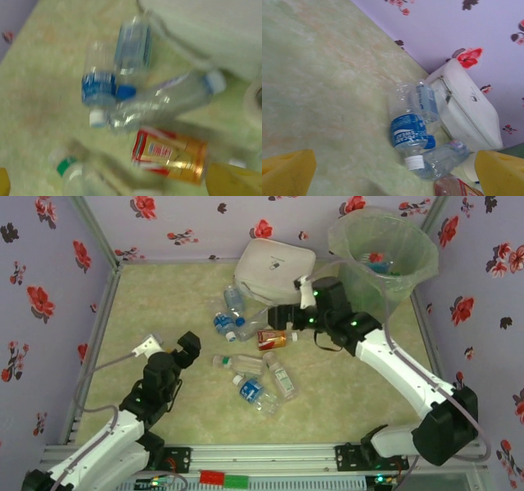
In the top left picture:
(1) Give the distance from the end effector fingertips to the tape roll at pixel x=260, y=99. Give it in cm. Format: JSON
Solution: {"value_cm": 26.0}
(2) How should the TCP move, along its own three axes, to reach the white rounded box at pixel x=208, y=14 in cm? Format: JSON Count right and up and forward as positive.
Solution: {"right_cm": 13.9, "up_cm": 5.4, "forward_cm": 22.4}
